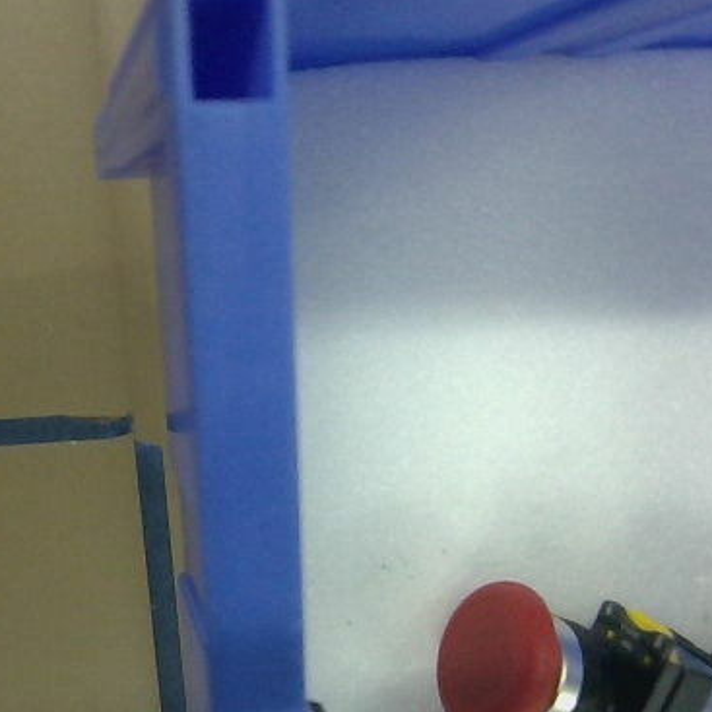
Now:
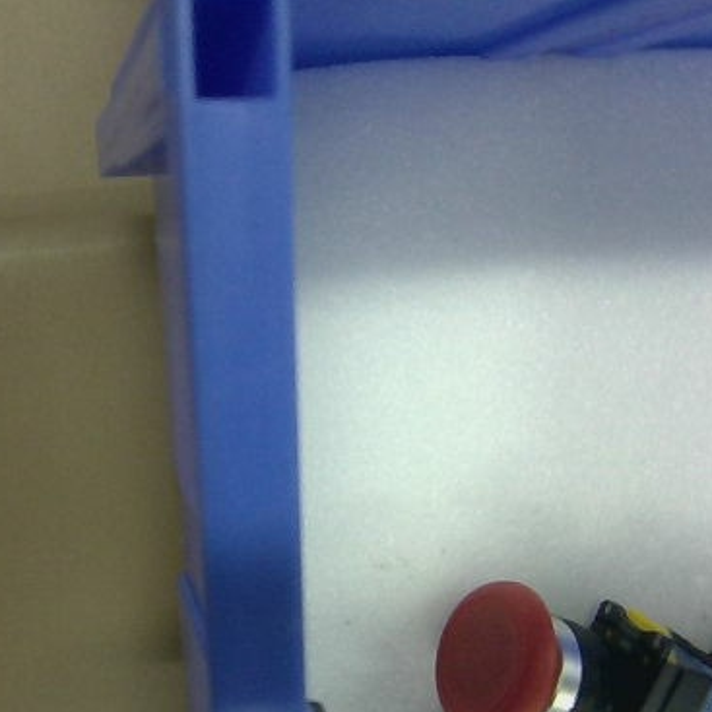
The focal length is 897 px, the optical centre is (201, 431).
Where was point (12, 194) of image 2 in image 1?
out of view
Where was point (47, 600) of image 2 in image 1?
out of view
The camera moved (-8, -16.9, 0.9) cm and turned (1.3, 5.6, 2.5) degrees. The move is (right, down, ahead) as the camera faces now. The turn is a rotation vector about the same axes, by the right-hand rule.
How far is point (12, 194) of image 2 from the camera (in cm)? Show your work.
Match in image 1: out of view, so can't triangulate
Depth by eye ≈ 25.9 cm
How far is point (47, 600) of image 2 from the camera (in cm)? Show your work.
Match in image 1: out of view, so can't triangulate
Depth by eye ≈ 28.3 cm
